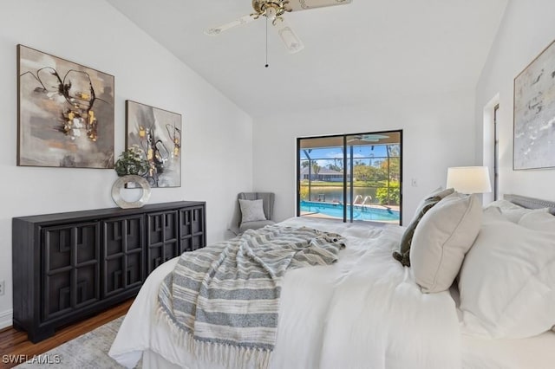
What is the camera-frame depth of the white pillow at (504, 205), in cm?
203.5
